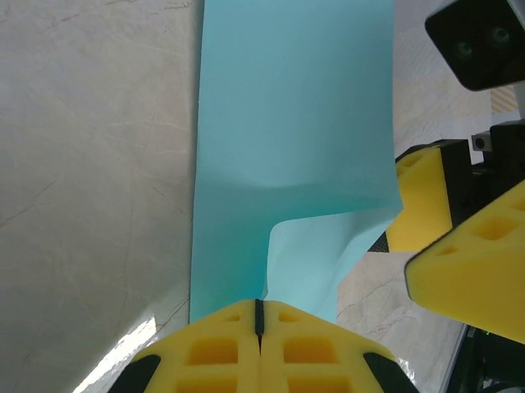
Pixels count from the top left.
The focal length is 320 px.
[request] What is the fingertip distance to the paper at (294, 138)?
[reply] 8.1 centimeters
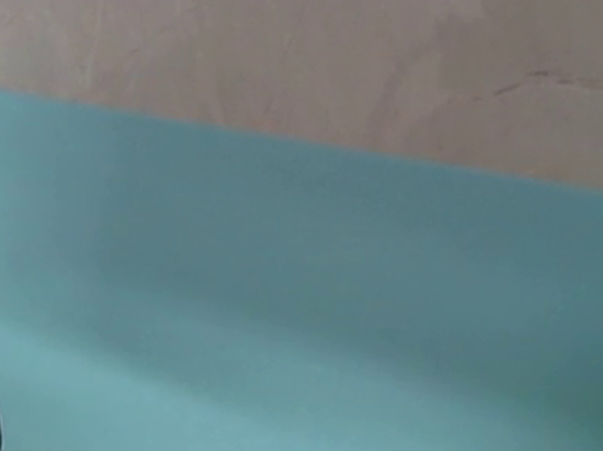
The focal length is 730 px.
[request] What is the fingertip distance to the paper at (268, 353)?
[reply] 1.8 centimeters
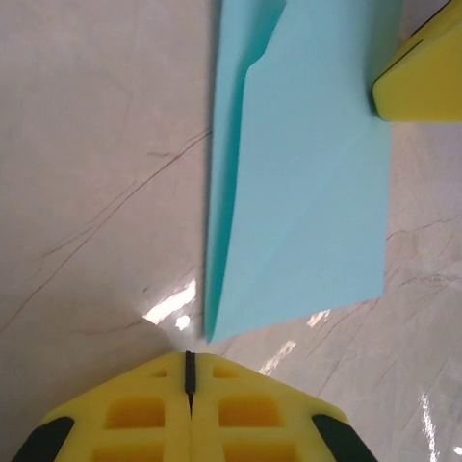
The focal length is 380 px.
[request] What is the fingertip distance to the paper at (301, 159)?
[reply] 7.3 centimeters
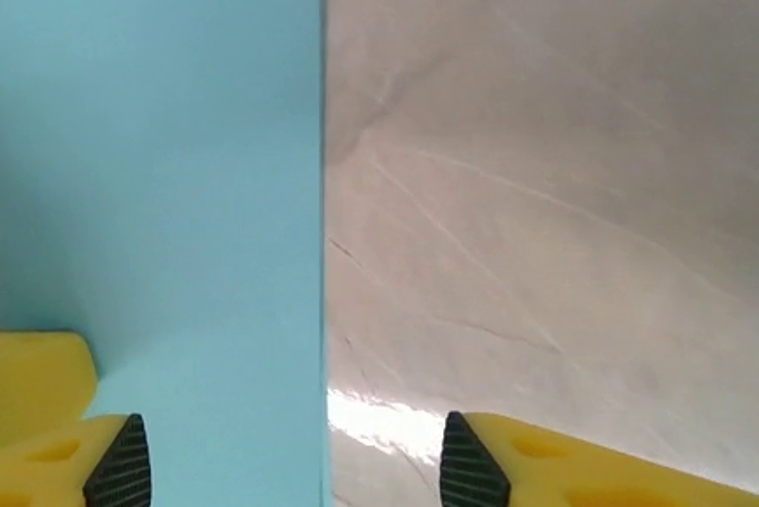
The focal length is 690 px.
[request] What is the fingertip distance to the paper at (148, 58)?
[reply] 9.2 centimeters
